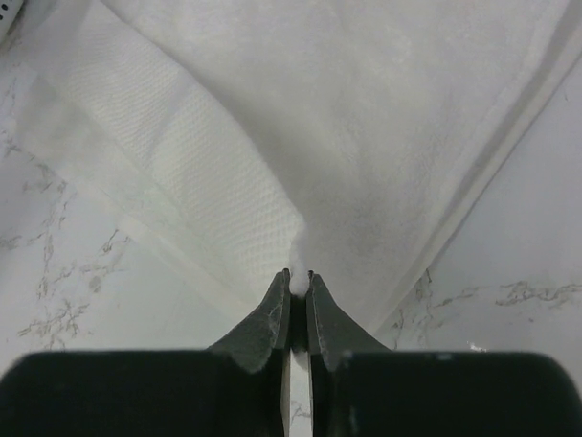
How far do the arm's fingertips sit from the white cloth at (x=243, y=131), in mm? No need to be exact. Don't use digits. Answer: one hundred thirty-one millimetres
